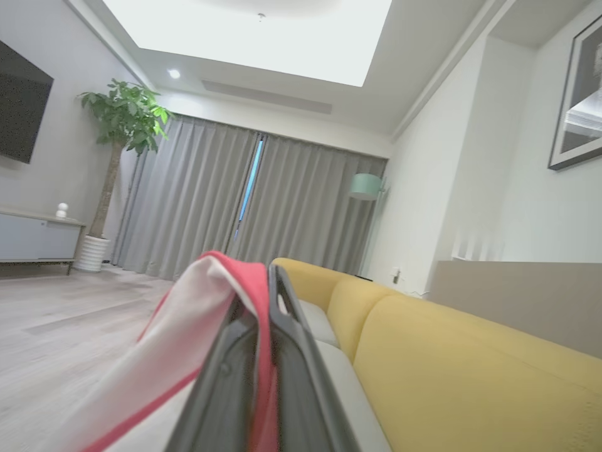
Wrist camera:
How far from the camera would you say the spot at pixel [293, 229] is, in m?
3.613

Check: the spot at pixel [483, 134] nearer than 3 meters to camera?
Yes

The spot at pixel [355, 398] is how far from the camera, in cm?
89.7

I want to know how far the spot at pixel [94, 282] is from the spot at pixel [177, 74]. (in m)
2.428

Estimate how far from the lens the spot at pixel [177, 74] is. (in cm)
345.1

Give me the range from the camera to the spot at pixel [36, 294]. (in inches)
71.1

